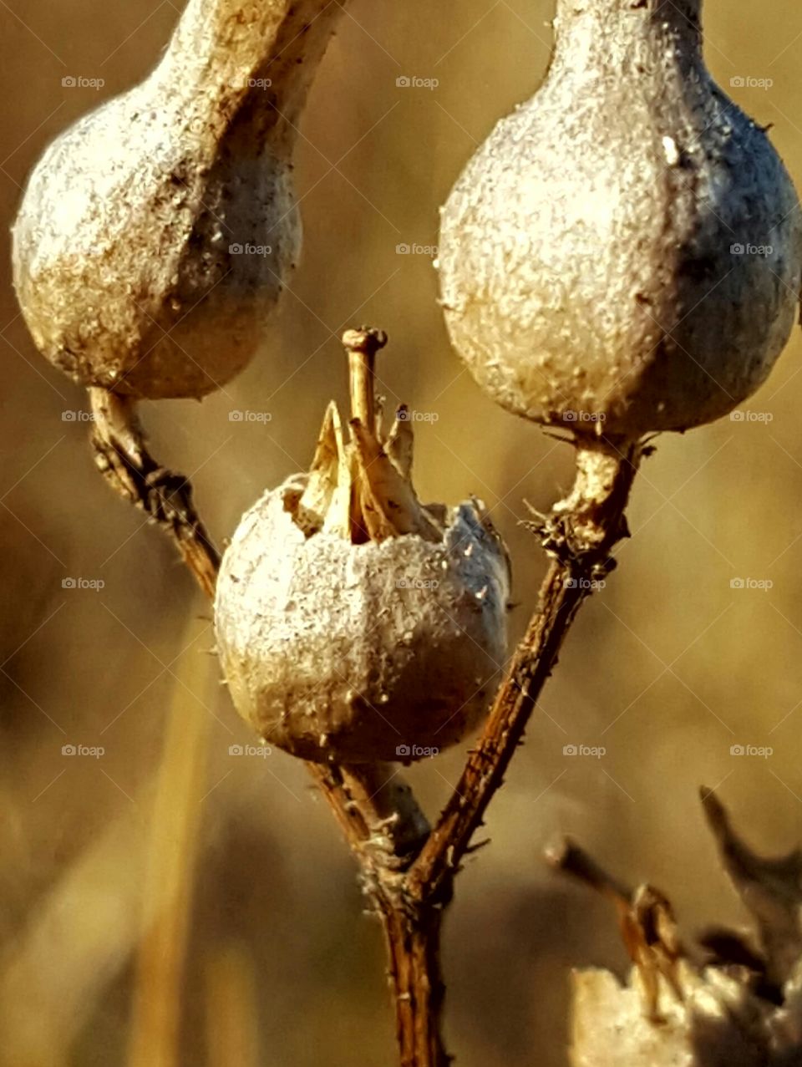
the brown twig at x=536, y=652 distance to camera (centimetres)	7.6
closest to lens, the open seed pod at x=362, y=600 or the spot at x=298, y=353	open seed pod at x=362, y=600
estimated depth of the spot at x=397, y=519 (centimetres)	7.6
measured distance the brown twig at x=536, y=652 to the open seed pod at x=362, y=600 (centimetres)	0.7
